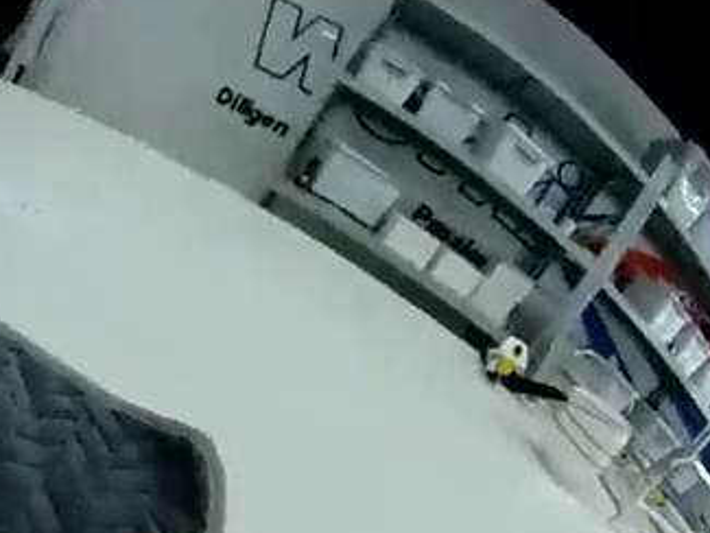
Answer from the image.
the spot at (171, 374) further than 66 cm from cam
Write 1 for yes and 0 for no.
0

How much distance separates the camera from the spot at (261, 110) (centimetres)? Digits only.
251.0

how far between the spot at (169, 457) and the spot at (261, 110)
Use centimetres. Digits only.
255.9

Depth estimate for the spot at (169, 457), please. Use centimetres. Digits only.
19.0

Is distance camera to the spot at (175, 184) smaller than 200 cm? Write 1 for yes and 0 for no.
1

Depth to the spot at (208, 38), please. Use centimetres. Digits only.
236.9

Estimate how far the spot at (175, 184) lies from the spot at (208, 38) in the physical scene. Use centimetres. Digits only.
211.9

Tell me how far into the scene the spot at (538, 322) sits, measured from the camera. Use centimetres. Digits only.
237.9

